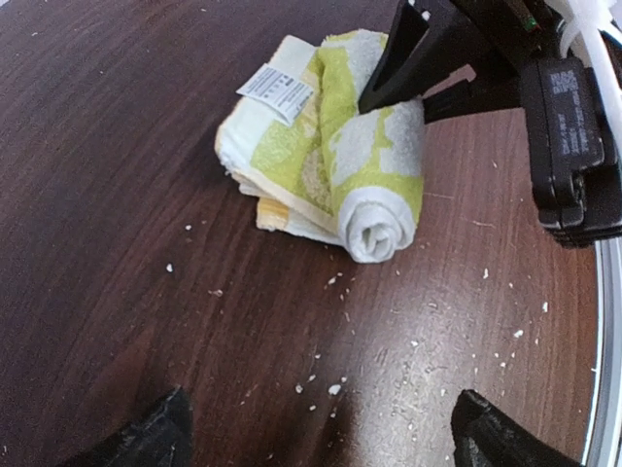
The gripper lines up with the care label at (286, 94) by moving to the left.
The vertical direction in the image that takes the gripper away from the care label at (286, 94) is down.
